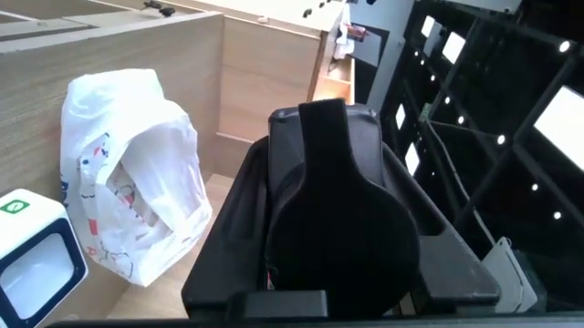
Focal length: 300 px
[request] Is the camera closer to the surface at (117, 240) than to the surface at (83, 179)? (Y/N)
[reply] N
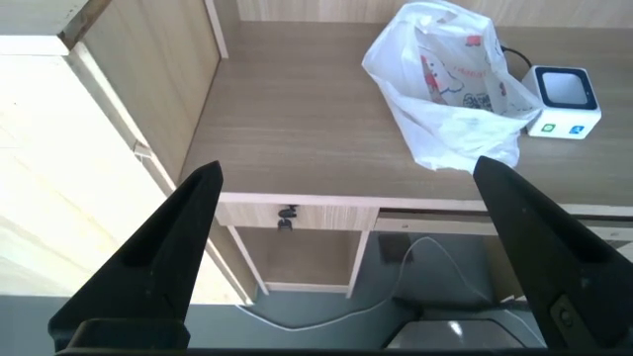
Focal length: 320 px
[request] Is the camera closer to the surface at (381, 244) than to the surface at (356, 136)? (Y/N)
[reply] N
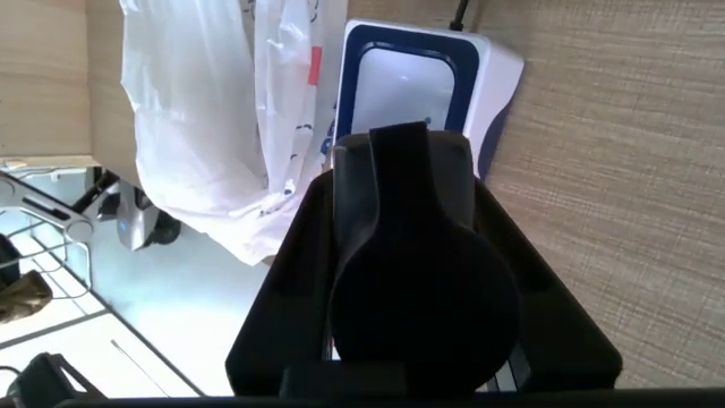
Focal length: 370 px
[request] Is the camera closer to the surface at (582, 103) than to the surface at (136, 322)? (Y/N)
[reply] Y
